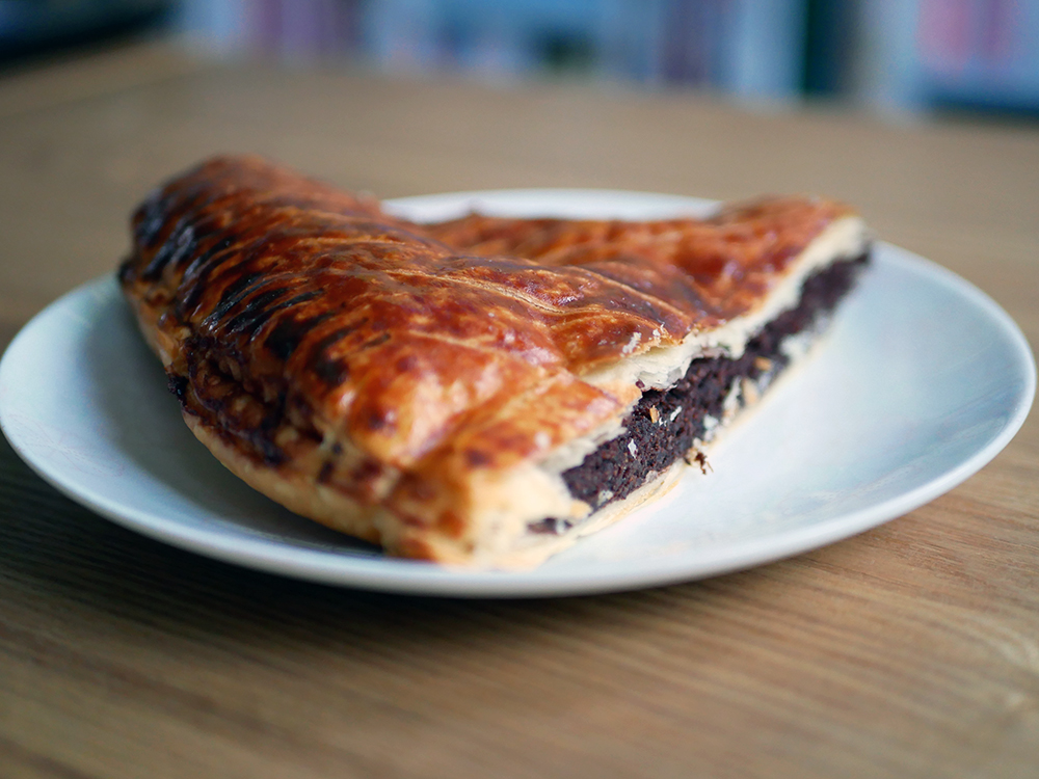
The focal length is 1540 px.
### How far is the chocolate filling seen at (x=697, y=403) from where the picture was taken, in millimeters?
321

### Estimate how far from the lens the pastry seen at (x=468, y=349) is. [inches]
10.8

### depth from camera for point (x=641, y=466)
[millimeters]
296

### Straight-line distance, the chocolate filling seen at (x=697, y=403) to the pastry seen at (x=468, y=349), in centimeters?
6.7

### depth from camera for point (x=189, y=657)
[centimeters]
25.2

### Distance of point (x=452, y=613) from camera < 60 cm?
Yes.

